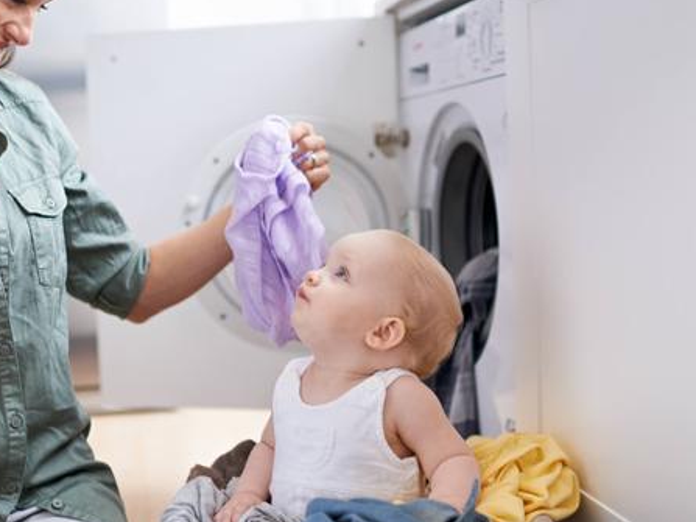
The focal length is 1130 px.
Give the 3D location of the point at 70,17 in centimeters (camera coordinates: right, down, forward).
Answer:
(-79, -69, 320)

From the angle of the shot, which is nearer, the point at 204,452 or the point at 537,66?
the point at 537,66

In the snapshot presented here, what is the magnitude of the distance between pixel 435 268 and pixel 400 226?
3.52 feet

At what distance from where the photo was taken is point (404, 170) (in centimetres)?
244

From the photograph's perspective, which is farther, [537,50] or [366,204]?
[366,204]

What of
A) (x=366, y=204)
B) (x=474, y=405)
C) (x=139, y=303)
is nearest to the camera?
(x=139, y=303)

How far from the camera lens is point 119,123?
8.39ft

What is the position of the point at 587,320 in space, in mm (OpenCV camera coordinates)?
(298, 74, 1411)

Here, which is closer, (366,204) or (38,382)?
(38,382)

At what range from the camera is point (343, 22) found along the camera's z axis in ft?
8.00

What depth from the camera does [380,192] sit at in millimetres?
2424

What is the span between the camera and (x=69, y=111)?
3223mm

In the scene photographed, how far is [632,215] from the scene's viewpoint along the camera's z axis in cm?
128

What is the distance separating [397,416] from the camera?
52.0 inches

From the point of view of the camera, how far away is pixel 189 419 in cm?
298

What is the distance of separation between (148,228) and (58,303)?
3.90 ft

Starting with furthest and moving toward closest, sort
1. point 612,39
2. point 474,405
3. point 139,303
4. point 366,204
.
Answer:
point 366,204 → point 474,405 → point 139,303 → point 612,39

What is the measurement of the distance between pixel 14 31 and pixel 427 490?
71 cm

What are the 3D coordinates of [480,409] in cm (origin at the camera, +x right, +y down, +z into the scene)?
(22, 25, 191)

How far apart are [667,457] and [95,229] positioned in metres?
0.79

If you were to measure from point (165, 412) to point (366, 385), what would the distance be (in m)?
1.81

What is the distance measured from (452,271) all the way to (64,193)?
1025mm

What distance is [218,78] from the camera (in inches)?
98.8
